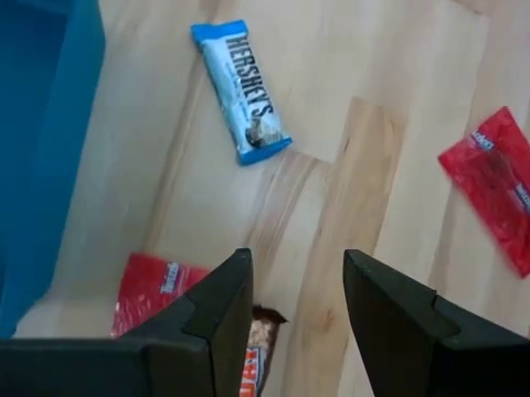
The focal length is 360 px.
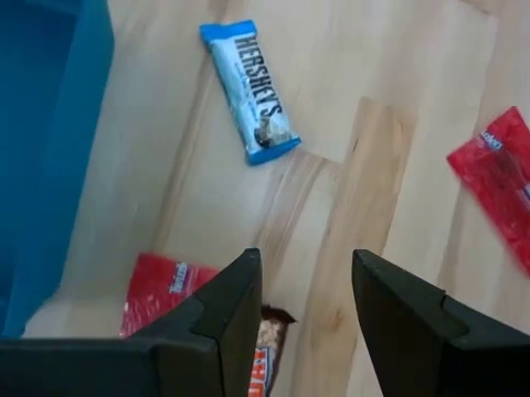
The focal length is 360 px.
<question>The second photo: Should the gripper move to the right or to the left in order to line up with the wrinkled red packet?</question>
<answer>right</answer>
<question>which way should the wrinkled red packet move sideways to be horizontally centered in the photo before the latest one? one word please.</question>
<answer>left</answer>
